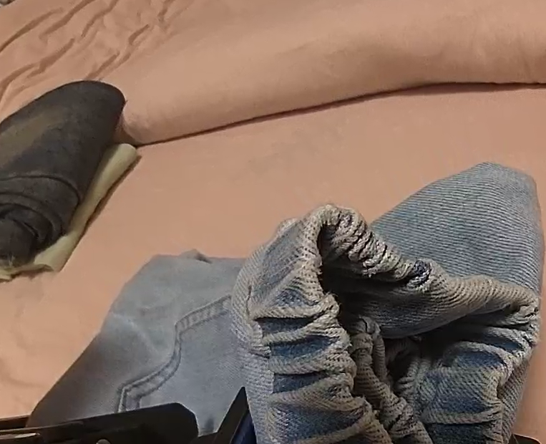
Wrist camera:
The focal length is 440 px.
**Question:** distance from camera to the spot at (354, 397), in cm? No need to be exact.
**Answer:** 9

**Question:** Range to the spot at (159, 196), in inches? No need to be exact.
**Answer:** 17

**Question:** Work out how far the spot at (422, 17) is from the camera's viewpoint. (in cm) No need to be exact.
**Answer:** 34

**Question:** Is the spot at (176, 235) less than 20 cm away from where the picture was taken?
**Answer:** No

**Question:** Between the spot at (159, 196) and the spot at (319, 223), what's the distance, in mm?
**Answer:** 363

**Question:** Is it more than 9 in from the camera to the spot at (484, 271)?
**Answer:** No

